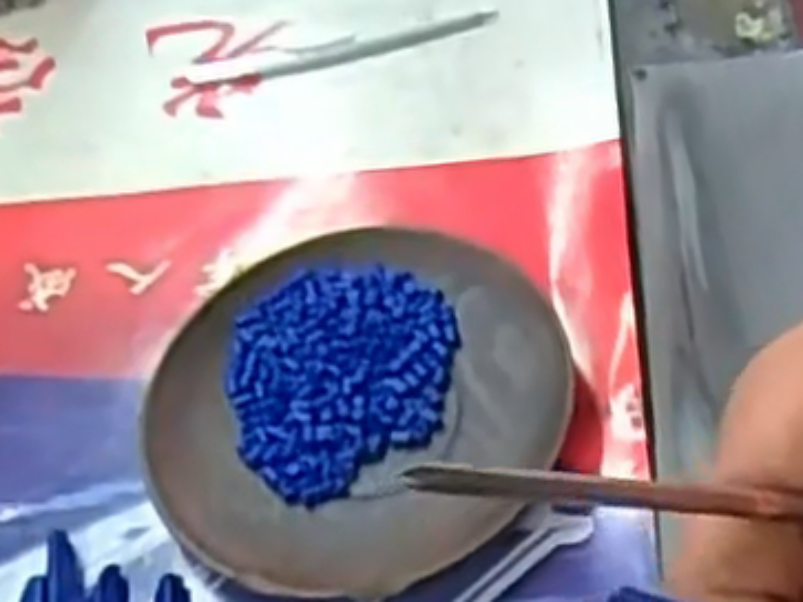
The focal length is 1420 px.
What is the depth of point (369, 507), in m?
0.382
